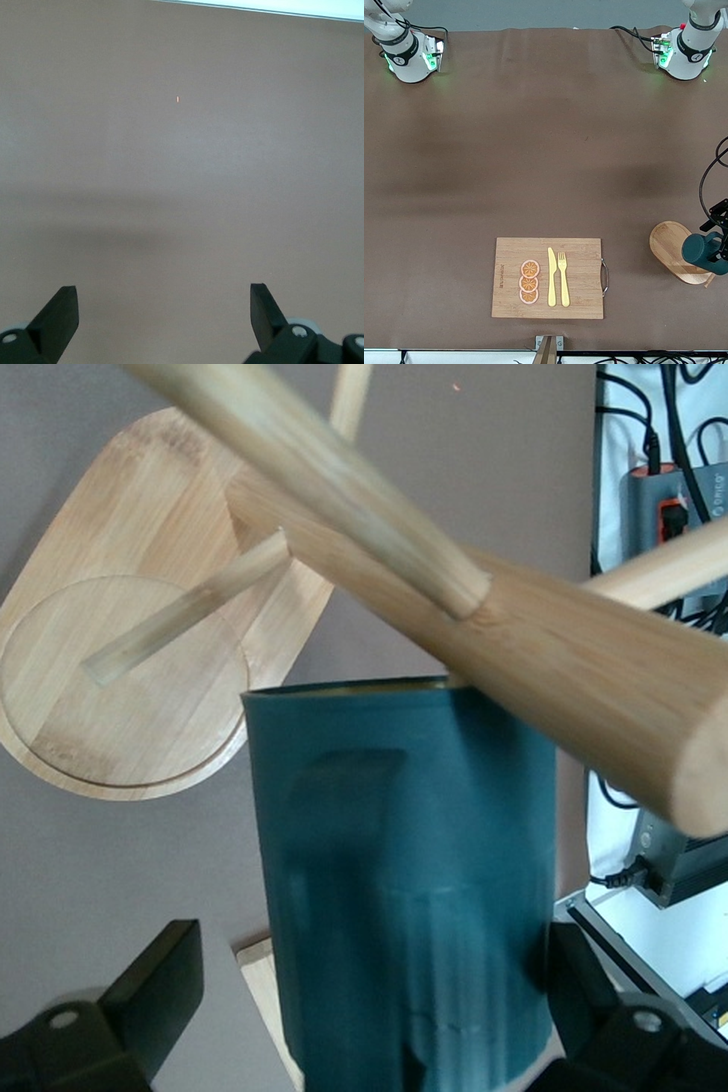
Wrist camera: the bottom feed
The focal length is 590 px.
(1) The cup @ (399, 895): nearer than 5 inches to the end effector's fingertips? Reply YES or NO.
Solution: YES
